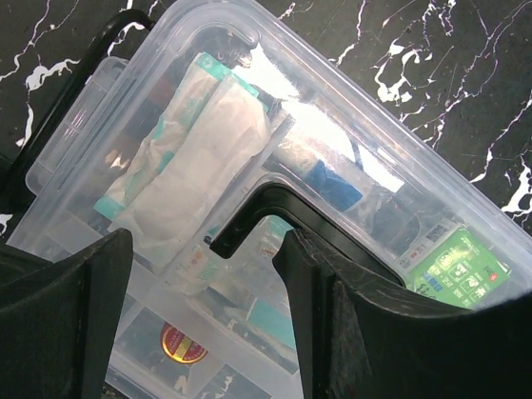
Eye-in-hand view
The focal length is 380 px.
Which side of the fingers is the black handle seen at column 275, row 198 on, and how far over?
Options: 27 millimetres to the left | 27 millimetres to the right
27 millimetres to the right
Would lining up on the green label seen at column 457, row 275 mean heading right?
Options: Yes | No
Yes
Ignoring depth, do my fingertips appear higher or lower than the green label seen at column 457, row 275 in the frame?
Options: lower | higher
higher
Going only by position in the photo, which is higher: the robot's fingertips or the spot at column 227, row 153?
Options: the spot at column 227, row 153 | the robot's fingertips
the spot at column 227, row 153
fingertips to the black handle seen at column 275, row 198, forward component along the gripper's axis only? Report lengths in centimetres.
1.0 centimetres
